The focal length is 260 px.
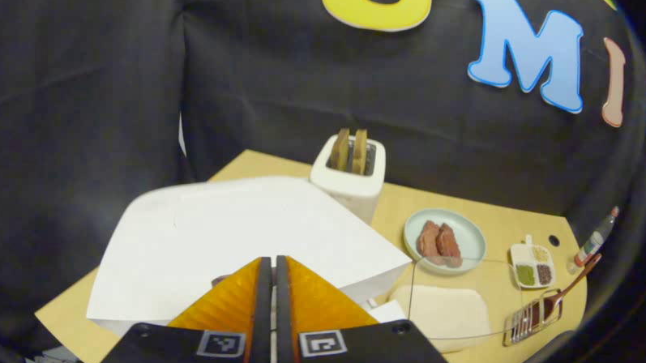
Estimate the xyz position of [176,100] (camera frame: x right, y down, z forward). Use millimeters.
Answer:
(-515, -322, 765)

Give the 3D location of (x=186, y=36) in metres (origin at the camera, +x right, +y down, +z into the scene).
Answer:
(-0.452, -0.560, 0.660)

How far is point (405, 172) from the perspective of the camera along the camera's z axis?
0.758 metres

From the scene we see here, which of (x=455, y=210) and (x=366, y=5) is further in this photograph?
(x=455, y=210)

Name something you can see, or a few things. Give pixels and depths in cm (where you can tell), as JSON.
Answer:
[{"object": "brown wooden spoon", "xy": [550, 304]}, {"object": "pale plate", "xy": [463, 229], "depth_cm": 59.2}, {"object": "white toaster", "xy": [354, 177], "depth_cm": 45.8}, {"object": "small bottle", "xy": [595, 238]}, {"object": "white rice cooker", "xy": [236, 234]}]

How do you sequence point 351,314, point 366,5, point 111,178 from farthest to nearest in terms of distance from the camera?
point 111,178
point 366,5
point 351,314

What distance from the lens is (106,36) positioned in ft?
1.386

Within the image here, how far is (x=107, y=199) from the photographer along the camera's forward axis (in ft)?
2.127

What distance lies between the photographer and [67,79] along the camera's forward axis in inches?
14.91

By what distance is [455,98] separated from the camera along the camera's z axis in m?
0.571

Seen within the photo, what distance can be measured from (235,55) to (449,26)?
645mm

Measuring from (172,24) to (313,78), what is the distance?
1.759 ft

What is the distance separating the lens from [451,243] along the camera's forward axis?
0.531m

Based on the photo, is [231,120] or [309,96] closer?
[309,96]

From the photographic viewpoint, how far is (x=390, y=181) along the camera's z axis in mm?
799

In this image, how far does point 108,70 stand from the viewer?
0.483 metres

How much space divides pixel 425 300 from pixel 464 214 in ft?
1.165

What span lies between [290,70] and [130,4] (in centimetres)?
57.4
